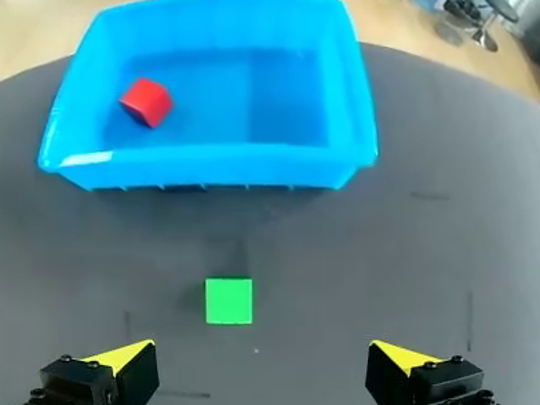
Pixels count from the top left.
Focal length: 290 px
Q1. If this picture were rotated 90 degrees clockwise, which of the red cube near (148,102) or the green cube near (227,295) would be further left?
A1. The green cube.

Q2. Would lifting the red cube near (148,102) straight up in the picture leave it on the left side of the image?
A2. Yes.

